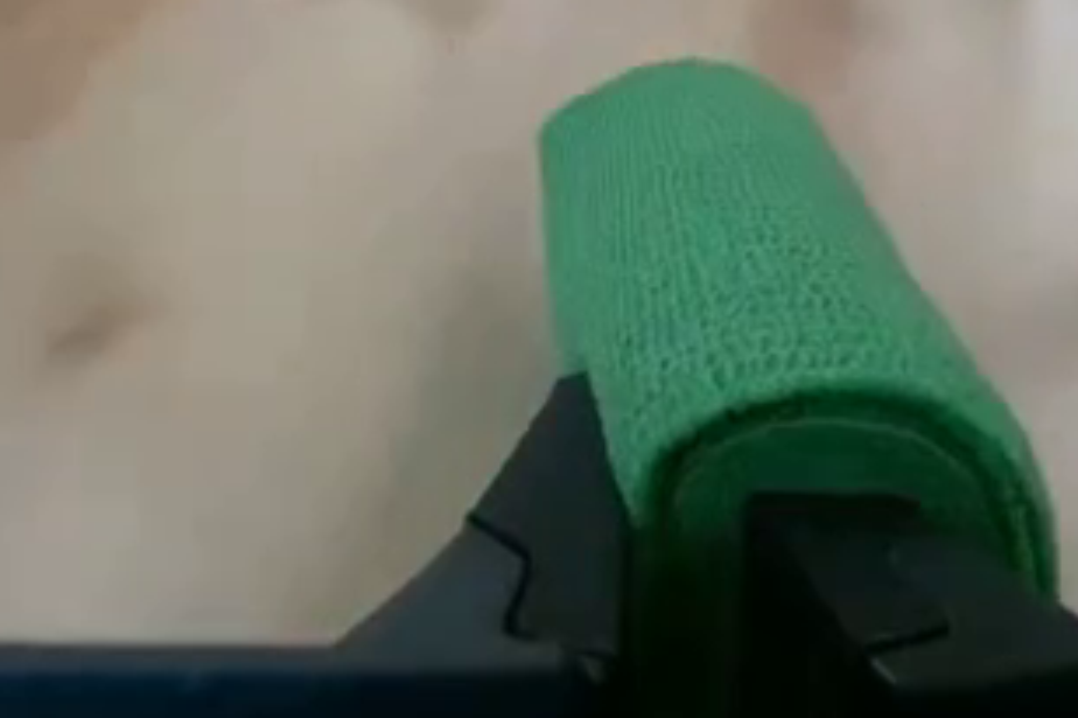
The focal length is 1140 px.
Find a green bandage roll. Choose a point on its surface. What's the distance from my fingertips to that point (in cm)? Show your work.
Where the fingertips would meet: pixel (641, 428), depth ~ 11.0 cm
Green bandage roll: pixel (712, 509), depth ~ 8.0 cm
Forward = object depth - fingertip depth = 8.0 - 11.0 = -3.0 cm
Right of the fingertips ~ 0.2 cm
Down from the fingertips ~ 0.1 cm
Distance = sqrt(forward**2 + right**2 + down**2) = sqrt((-3.0)**2 + 0.2**2 + 0.1**2) = 3.0 cm
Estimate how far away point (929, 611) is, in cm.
6.2
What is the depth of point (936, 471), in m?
0.08
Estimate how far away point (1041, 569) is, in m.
0.08
